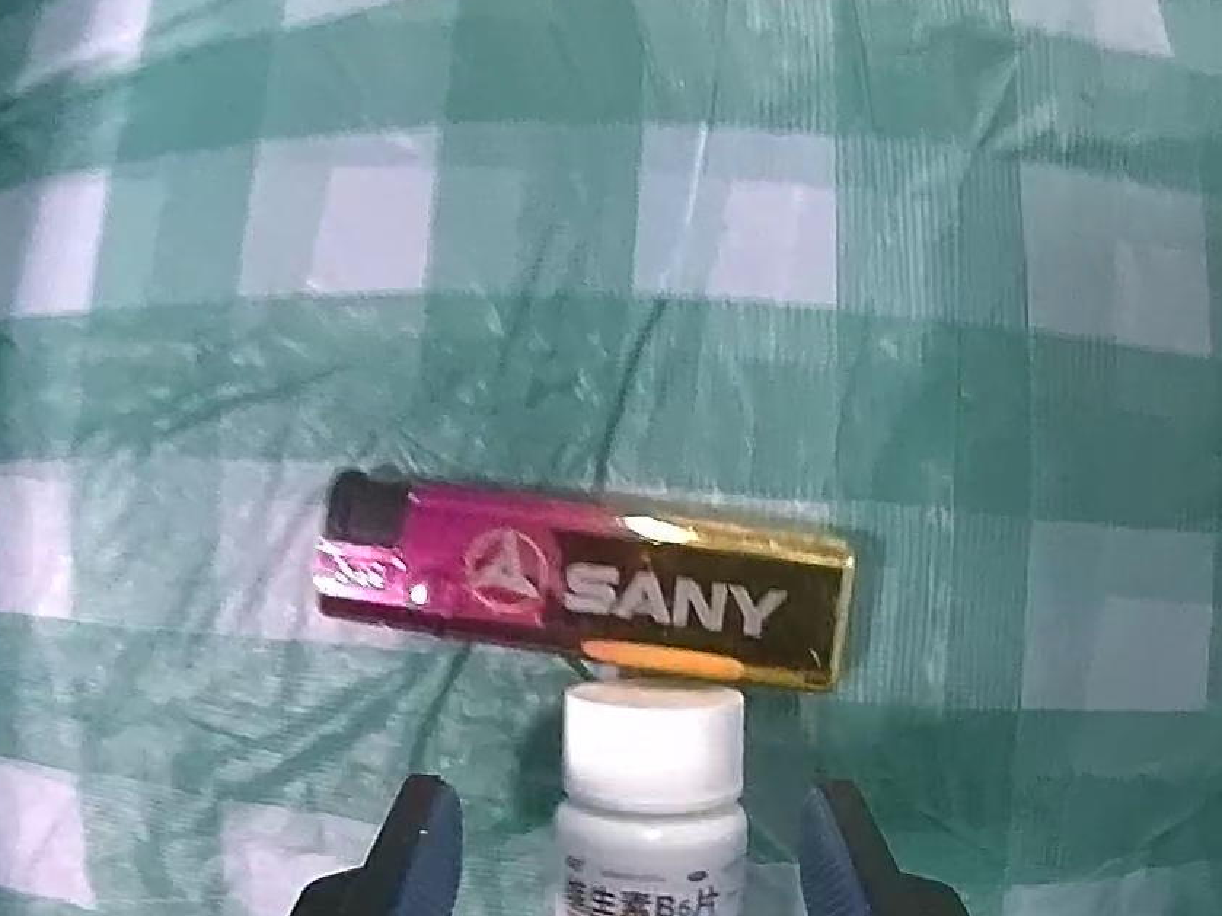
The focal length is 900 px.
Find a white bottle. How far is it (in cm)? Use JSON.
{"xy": [650, 820], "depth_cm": 11.4}
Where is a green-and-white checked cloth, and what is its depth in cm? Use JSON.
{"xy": [982, 111], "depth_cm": 12.8}
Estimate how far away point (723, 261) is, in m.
0.134
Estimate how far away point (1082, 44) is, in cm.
12.5
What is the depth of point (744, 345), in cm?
13.4
